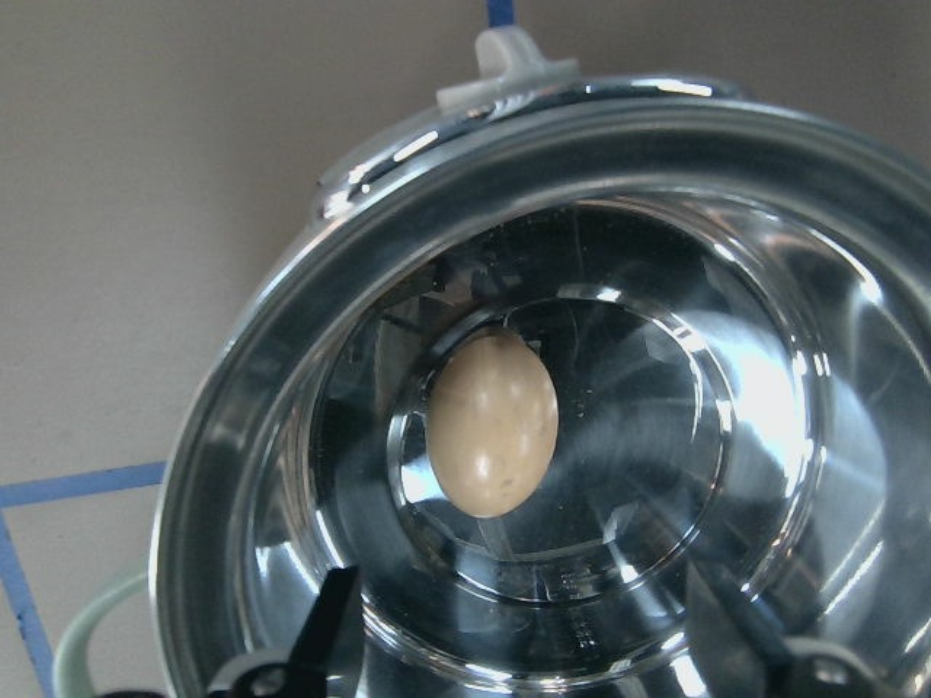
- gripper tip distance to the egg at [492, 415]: 4.5 centimetres.
